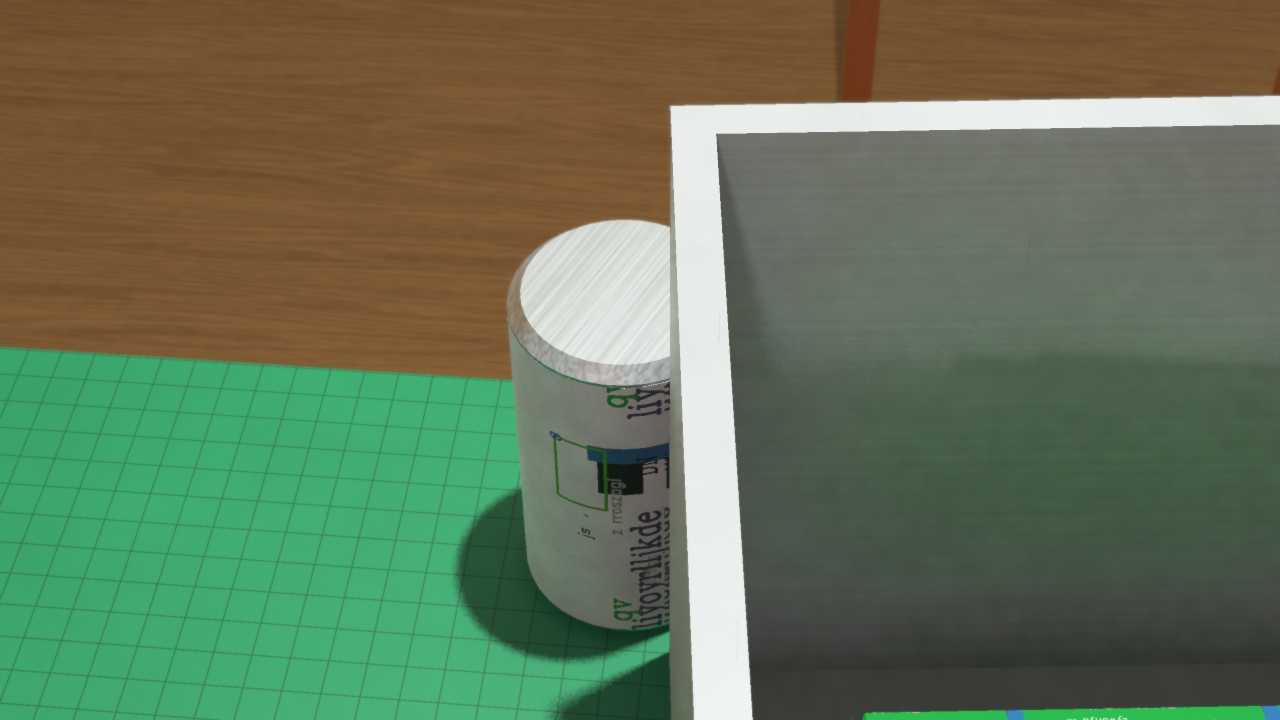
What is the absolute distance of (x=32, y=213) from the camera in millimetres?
1792

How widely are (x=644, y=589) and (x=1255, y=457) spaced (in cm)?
18.5

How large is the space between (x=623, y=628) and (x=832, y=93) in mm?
1328

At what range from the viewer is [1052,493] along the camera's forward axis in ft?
1.824

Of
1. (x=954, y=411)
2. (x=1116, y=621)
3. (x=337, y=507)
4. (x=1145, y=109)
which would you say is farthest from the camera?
(x=337, y=507)

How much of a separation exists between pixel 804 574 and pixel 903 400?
0.257 ft

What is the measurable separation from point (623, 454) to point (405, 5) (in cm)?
150.0

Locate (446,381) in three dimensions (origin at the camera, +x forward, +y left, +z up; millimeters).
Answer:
(706, 68, -8)

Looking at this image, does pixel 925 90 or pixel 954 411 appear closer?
pixel 954 411

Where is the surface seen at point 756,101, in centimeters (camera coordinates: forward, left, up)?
(189.0, -11.0, 24.4)

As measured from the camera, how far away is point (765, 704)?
60.9 centimetres

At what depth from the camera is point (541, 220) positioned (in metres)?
1.780

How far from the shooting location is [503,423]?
0.692 m

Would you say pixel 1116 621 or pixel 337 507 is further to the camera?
pixel 337 507

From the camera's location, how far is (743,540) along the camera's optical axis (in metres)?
0.570

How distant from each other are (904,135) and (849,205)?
24 mm

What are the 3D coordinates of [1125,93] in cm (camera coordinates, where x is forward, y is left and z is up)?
(189.3, -46.0, 25.2)

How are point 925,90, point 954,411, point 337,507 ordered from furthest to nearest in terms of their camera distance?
1. point 925,90
2. point 337,507
3. point 954,411

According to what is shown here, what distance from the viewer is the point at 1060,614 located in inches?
23.54

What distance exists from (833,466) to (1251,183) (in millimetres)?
137

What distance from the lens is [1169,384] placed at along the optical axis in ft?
1.719

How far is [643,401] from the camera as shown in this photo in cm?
54.9

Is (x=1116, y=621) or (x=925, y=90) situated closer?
(x=1116, y=621)
